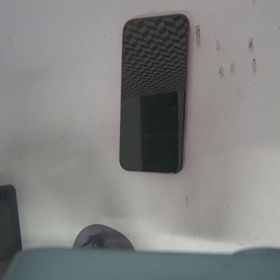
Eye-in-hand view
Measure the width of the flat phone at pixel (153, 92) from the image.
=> That'd be about 7.0 cm.
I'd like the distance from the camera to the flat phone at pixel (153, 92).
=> Around 20.2 cm.
